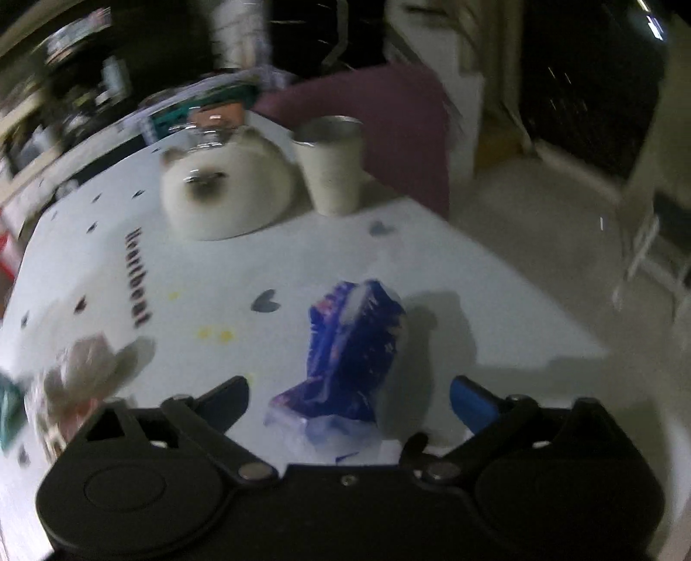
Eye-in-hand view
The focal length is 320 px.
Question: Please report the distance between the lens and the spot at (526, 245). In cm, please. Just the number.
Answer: 137.0

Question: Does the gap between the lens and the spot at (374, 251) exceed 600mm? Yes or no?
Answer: No

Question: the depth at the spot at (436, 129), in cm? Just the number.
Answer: 119.4

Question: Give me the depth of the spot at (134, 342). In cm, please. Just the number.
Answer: 27.8

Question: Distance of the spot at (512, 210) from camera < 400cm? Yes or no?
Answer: Yes

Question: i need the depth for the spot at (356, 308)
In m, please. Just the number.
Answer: 0.199

